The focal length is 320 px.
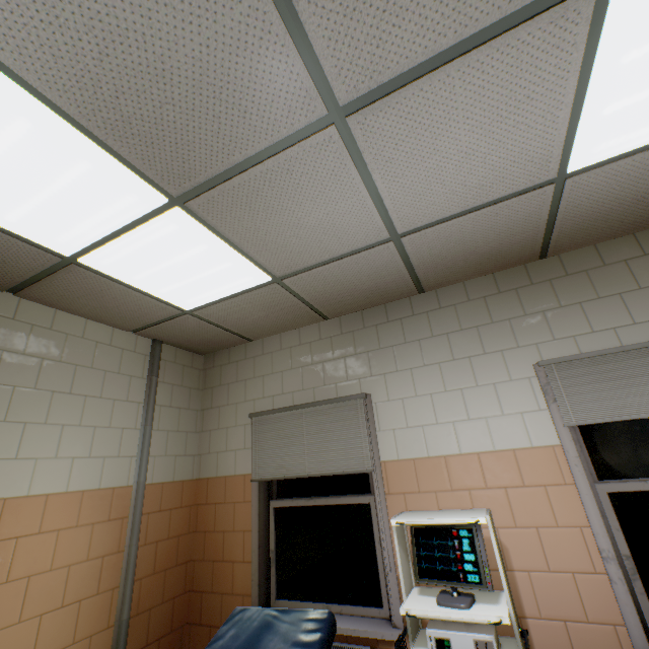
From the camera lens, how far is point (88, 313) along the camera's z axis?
2.91m

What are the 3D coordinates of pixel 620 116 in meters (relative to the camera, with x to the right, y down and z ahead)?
(1.44, -1.01, 1.58)

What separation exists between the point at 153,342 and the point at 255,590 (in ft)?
8.51

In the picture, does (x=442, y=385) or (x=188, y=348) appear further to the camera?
(x=188, y=348)

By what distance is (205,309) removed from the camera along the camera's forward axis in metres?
3.03

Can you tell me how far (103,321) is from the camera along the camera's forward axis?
308cm

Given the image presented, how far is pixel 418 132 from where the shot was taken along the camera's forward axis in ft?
5.13

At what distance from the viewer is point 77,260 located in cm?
223

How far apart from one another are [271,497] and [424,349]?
215 cm

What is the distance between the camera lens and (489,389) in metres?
2.61

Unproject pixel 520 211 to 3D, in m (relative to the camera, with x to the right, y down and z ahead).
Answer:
(1.30, -0.75, 2.15)

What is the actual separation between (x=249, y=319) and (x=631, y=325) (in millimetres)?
3132

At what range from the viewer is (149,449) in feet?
10.4

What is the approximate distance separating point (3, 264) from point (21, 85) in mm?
1456

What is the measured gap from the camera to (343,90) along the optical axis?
1.36 meters

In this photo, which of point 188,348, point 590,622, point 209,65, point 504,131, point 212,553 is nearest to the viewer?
point 209,65

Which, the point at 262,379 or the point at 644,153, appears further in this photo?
the point at 262,379

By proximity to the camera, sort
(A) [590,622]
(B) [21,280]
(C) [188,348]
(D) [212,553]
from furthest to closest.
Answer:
(C) [188,348] > (D) [212,553] > (B) [21,280] > (A) [590,622]

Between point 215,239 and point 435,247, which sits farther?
point 435,247

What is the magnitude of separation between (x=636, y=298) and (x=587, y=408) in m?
0.91

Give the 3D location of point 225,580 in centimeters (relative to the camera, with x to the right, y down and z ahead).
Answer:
(-94, 243, 308)

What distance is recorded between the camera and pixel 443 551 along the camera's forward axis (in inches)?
76.6

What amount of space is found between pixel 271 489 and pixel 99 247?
2681mm
